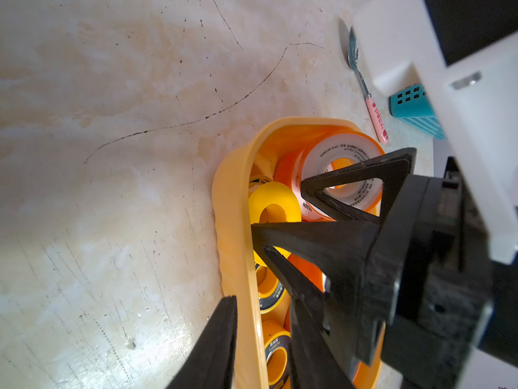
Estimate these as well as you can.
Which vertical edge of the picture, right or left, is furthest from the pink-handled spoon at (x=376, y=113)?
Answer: left
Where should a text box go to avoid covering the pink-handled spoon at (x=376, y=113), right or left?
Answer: left
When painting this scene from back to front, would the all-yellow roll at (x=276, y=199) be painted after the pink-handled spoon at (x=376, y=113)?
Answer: yes
